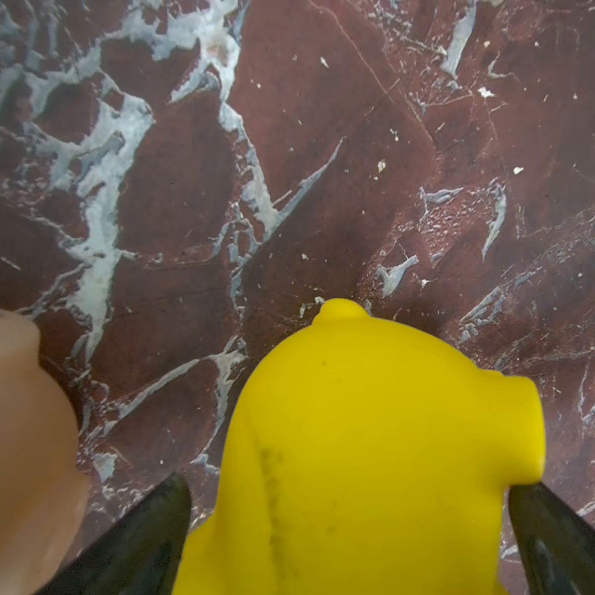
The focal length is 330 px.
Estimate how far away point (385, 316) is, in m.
0.175
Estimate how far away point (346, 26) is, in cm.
15.7
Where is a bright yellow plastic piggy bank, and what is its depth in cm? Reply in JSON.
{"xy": [384, 441], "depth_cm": 8.6}
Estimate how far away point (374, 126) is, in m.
0.163
